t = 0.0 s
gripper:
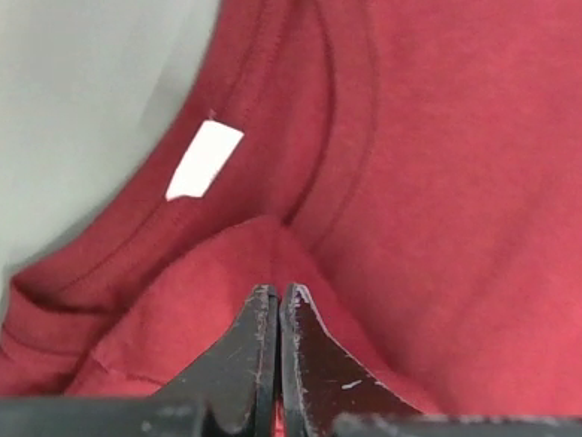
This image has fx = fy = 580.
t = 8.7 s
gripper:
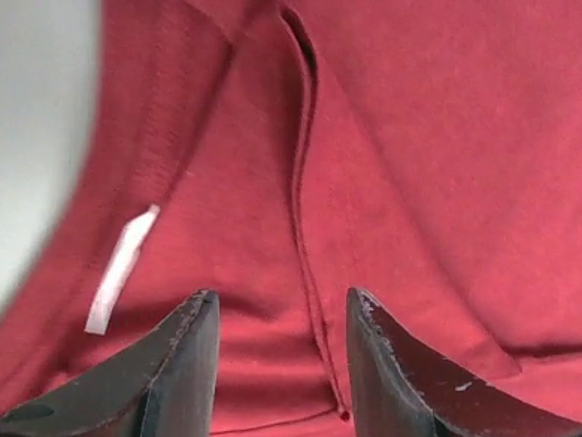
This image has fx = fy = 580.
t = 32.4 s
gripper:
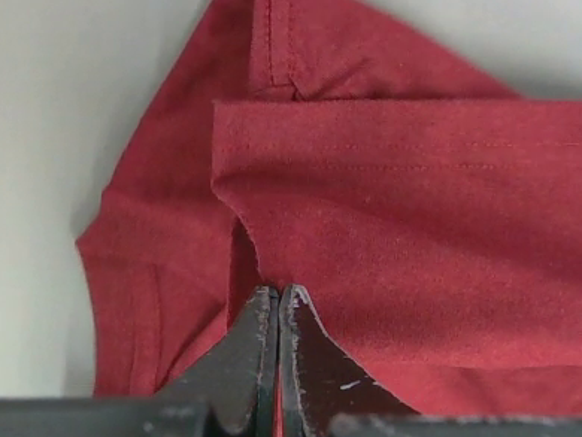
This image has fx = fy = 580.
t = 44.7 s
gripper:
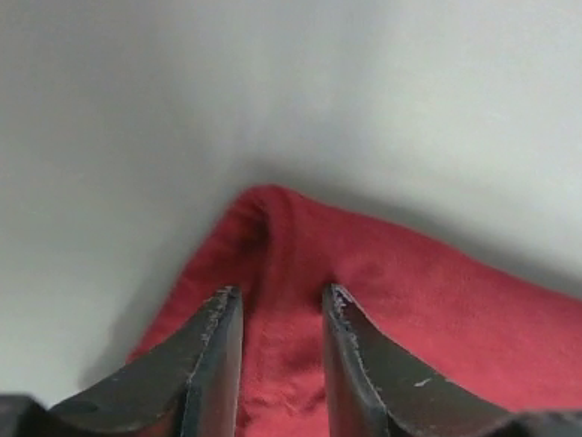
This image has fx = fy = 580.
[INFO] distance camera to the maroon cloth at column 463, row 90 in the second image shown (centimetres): 21.8
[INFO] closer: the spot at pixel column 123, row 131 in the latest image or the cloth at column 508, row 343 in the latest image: spot at pixel column 123, row 131 in the latest image
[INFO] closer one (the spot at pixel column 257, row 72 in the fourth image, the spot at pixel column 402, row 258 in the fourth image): spot at pixel column 257, row 72 in the fourth image
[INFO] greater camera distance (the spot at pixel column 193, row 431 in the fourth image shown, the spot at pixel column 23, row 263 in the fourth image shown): spot at pixel column 23, row 263 in the fourth image shown
